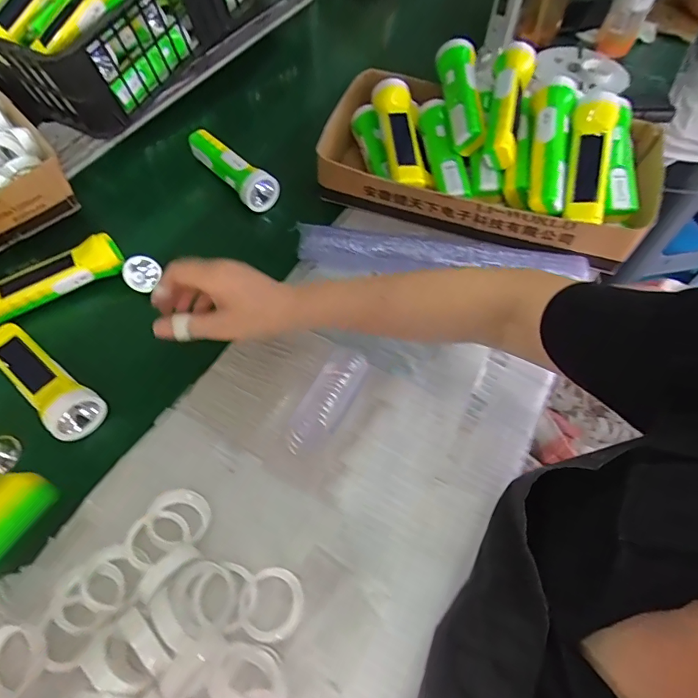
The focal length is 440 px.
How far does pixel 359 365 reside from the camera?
48.6 centimetres

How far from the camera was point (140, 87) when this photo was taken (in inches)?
25.01

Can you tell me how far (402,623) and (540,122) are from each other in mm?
530

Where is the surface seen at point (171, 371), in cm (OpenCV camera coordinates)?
(-23.5, 3.0, 58.7)

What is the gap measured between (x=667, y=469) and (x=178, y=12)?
2.505ft

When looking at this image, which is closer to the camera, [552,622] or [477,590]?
[552,622]

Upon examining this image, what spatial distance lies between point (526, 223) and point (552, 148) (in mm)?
81

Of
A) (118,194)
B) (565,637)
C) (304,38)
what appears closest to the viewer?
(565,637)

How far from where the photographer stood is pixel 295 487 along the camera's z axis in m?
0.433

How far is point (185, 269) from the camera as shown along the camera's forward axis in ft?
1.319

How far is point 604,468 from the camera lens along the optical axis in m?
0.253

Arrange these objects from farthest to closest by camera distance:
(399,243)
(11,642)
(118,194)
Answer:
(118,194)
(399,243)
(11,642)

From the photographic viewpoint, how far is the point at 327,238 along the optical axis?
1.753 ft

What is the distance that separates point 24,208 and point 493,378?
1.934ft

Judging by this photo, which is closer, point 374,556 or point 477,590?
point 477,590

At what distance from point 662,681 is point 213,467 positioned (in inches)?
14.60

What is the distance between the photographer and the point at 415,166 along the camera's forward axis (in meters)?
0.548

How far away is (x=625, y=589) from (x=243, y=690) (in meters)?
0.299

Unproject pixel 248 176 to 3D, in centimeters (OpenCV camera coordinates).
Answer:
(-13.3, -22.7, 58.4)

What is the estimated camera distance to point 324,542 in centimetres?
40.7

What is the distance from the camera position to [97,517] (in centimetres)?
41.8

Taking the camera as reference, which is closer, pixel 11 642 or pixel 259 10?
pixel 11 642

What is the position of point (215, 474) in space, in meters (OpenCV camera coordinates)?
(-0.133, 0.124, 0.439)
